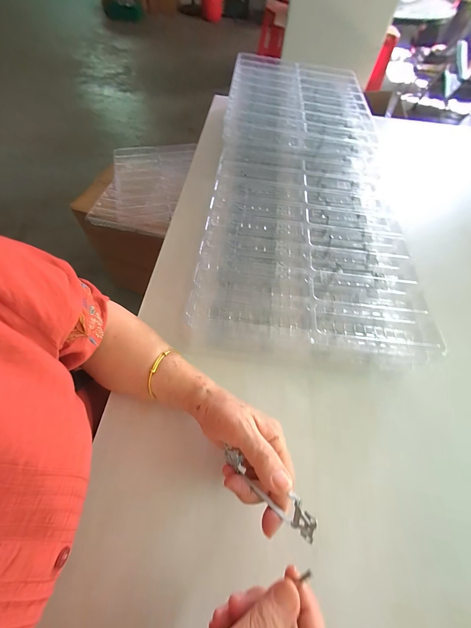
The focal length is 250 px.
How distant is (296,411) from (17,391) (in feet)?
1.049

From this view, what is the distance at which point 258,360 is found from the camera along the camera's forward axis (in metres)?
0.385

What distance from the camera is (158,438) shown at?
325 mm

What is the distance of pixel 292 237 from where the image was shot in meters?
0.443

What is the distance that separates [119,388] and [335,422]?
0.999ft

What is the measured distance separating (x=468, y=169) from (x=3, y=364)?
1.193 meters

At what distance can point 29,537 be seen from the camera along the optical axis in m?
0.177

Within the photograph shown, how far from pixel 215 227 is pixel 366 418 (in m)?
0.388

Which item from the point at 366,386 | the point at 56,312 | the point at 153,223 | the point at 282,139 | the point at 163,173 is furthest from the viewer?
the point at 163,173

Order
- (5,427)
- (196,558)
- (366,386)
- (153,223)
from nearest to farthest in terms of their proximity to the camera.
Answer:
(5,427), (196,558), (366,386), (153,223)

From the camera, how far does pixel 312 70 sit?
2.148 ft

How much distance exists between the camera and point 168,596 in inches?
10.30

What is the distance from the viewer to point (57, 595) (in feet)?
0.867

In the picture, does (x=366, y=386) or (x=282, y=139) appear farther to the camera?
(x=282, y=139)

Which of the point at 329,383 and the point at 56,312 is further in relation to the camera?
the point at 329,383

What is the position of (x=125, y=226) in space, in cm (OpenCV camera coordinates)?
(-36.8, -29.4, 85.5)

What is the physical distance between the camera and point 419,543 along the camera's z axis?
1.008 ft

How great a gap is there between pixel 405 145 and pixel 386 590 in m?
1.103

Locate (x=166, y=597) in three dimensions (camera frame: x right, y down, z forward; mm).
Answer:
(-71, 291, 261)

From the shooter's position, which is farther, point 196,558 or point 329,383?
point 329,383

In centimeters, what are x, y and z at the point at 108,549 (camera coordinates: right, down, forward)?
(-13.9, 25.7, 27.8)

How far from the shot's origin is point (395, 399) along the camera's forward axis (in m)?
0.376

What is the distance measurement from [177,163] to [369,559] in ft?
3.962
